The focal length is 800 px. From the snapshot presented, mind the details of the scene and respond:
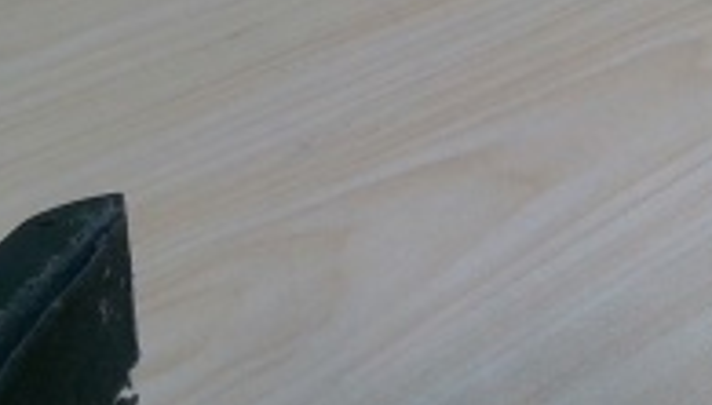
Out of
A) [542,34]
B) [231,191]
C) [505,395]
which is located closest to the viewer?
[505,395]

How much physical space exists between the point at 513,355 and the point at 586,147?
6.7 centimetres

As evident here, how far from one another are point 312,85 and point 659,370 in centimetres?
12.9

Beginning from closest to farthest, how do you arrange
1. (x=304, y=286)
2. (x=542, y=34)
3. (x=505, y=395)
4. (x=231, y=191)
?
1. (x=505, y=395)
2. (x=304, y=286)
3. (x=231, y=191)
4. (x=542, y=34)

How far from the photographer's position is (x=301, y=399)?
0.595 feet

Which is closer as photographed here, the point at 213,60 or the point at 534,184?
the point at 534,184

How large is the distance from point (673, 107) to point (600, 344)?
0.08 meters

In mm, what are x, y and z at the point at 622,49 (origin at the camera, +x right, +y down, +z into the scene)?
(81, -47, 239)

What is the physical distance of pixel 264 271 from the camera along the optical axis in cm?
20.4

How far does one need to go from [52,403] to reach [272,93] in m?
0.17

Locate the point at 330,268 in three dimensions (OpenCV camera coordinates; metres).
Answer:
(-0.006, 0.017, 0.203)

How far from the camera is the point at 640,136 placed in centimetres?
21.7

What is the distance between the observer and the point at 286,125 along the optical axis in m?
0.24

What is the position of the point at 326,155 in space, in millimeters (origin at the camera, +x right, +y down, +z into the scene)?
(-8, -14, 226)

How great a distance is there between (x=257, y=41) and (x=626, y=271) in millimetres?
138

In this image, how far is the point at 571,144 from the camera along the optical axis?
21.8 centimetres

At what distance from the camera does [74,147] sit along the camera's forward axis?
0.787ft

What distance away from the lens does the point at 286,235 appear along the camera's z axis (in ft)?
0.69

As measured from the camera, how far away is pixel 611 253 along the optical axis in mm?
196

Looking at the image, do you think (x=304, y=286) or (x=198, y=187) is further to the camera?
(x=198, y=187)

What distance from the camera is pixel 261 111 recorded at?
0.788 ft

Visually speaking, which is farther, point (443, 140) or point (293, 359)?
point (443, 140)
